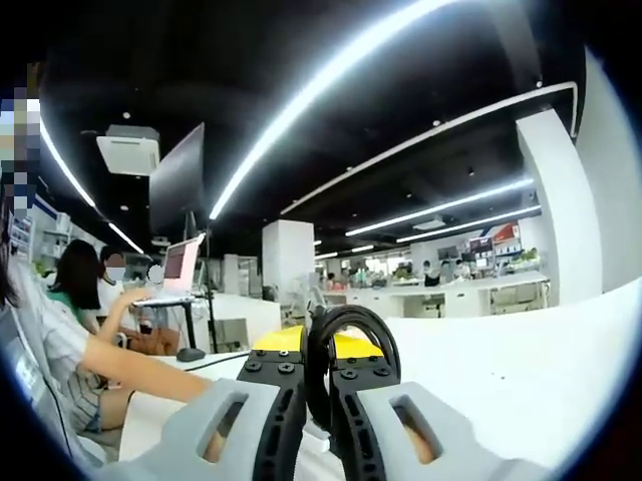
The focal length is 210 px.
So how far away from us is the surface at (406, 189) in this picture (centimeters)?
405.3
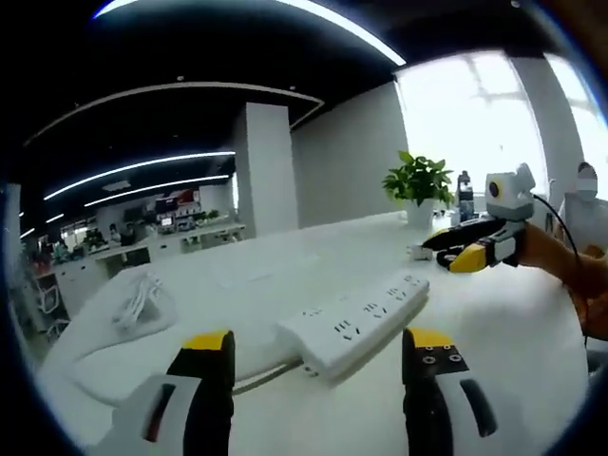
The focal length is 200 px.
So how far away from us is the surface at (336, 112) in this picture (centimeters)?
277.0
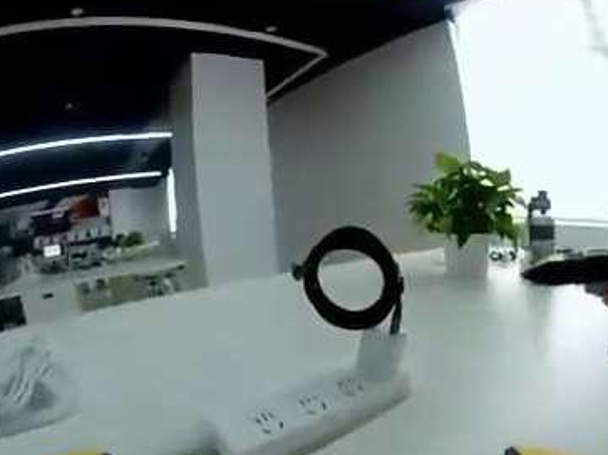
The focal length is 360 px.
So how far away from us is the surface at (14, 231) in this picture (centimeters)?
381.7
